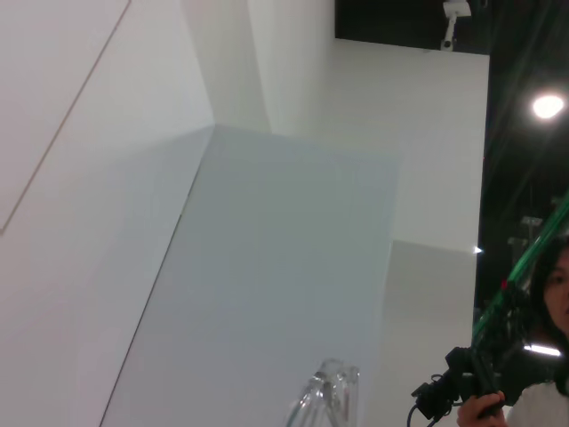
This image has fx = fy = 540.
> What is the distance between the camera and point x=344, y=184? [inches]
The camera is 40.5 inches from point x=344, y=184.
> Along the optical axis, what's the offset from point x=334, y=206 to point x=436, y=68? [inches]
It's 62.7 inches farther away.
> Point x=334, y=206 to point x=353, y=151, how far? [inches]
Approximately 5.3 inches.
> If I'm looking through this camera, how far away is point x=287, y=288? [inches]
36.1 inches.
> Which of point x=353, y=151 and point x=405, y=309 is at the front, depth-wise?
That would be point x=353, y=151.
